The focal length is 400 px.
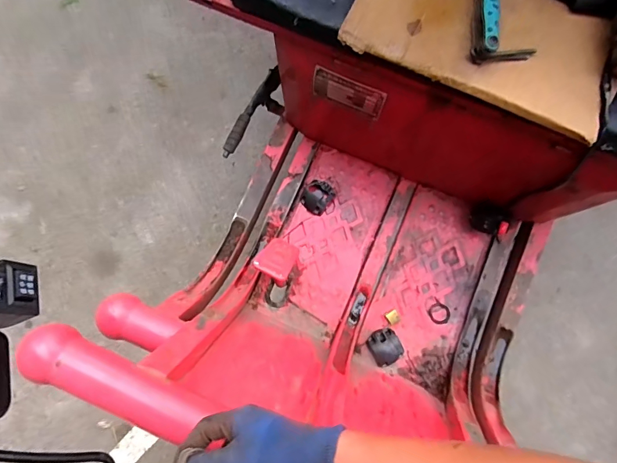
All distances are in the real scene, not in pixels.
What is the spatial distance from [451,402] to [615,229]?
0.827 metres

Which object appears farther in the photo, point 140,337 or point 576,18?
point 140,337

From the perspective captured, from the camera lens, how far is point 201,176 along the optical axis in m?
1.099

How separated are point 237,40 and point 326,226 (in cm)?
62.6

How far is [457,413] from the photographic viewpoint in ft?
2.263

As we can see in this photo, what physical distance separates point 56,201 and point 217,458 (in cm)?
95.6

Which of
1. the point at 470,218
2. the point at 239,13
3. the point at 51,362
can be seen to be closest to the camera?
the point at 51,362

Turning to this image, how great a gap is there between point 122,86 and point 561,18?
3.313ft

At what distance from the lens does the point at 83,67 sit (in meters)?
1.078

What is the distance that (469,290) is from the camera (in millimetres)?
818

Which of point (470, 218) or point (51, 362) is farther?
point (470, 218)

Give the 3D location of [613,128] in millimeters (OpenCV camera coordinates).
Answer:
(378, -127, 502)

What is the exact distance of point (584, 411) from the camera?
97.0 cm

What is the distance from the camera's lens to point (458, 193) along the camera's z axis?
32.24 inches

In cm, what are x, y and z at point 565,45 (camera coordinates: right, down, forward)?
(31.5, -22.9, 49.7)

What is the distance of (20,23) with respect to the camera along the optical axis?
1071 mm

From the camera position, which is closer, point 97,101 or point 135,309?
point 135,309

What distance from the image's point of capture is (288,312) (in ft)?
2.640

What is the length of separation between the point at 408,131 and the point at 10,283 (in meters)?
0.763

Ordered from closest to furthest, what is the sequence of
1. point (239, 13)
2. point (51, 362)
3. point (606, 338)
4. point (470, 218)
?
point (51, 362) < point (239, 13) < point (470, 218) < point (606, 338)

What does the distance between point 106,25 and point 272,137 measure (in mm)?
642

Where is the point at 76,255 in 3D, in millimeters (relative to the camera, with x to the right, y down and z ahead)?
(-603, 62, 1052)

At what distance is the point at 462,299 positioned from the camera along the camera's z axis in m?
0.816
